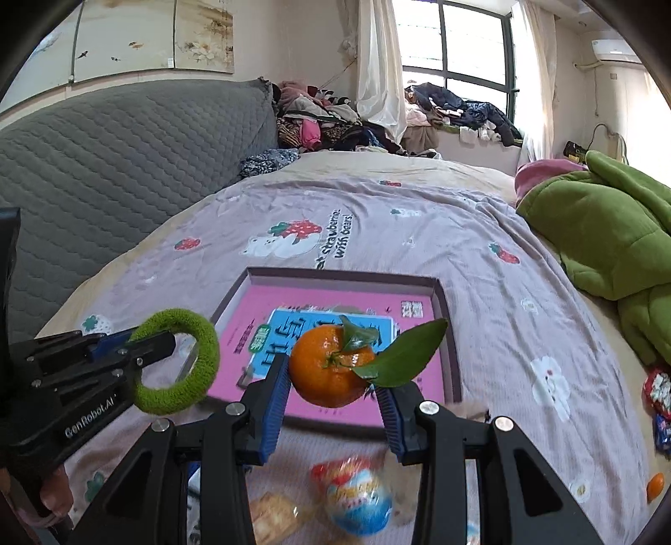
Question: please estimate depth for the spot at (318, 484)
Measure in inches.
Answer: Approximately 6.5 inches.

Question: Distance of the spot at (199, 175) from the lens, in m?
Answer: Approximately 0.872 meters.

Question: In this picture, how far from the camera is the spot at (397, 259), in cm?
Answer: Approximately 44.9 centimeters.

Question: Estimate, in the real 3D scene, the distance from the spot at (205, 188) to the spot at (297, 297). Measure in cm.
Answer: Approximately 84.2 centimeters.

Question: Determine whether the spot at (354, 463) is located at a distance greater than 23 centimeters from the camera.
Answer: No.

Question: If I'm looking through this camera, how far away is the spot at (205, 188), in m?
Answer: Approximately 0.916 meters.

